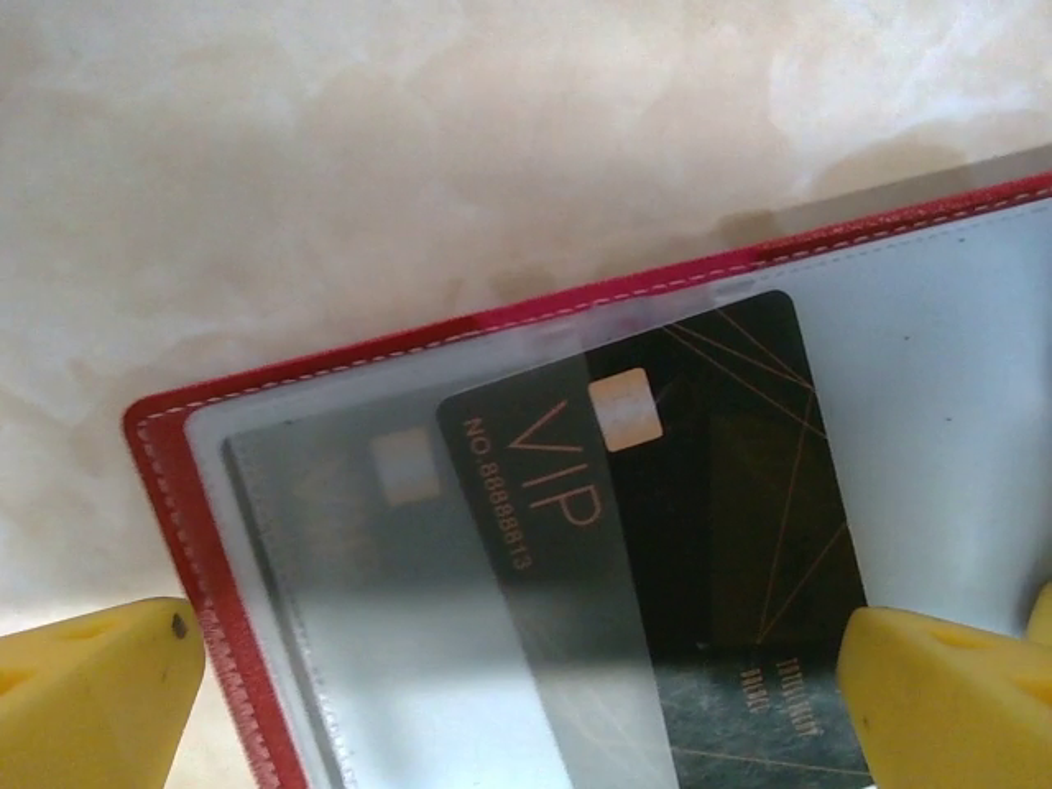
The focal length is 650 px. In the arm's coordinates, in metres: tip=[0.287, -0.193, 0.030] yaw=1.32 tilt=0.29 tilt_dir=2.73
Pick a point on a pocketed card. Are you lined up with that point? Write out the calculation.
Pocketed card: pixel (648, 477)
Where the gripper would land: (516, 597)
Offset right in the image ≈ 0.021 m
Offset up in the image ≈ 0.020 m
Image right, in the arm's axes = (cos(yaw), sin(yaw)) = (cos(1.32), sin(1.32)) = (0.248, 0.969)
Image up, in the arm's axes = (-sin(yaw), cos(yaw)) = (-0.969, 0.248)
Move = offset right × image right + offset up × image up = 0.021 × (0.248, 0.969) + 0.020 × (-0.969, 0.248) = (-0.014, 0.025) m
Target = tip + move = (0.287, -0.193) + (-0.014, 0.025) = (0.273, -0.168) m
Length of the move = √((-0.014)² + 0.025²) = 0.029 m
Lined up (within 0.02 m)? 0.029 ≥ 0.02, so no
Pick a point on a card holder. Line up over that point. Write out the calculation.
Card holder: pixel (922, 304)
Where the gripper would land: (516, 597)
Offset right in the image ≈ 0.062 m
Offset up in the image ≈ 0.048 m
Image right, in the arm's axes = (cos(yaw), sin(yaw)) = (cos(1.32), sin(1.32)) = (0.248, 0.969)
Image up, in the arm's axes = (-sin(yaw), cos(yaw)) = (-0.969, 0.248)
Move = offset right × image right + offset up × image up = 0.062 × (0.248, 0.969) + 0.048 × (-0.969, 0.248) = (-0.031, 0.072) m
Target = tip + move = (0.287, -0.193) + (-0.031, 0.072) = (0.256, -0.121) m
Length of the move = √((-0.031)² + 0.072²) = 0.078 m
Lined up already (within 0.02 m)? 0.078 ≥ 0.02, so no
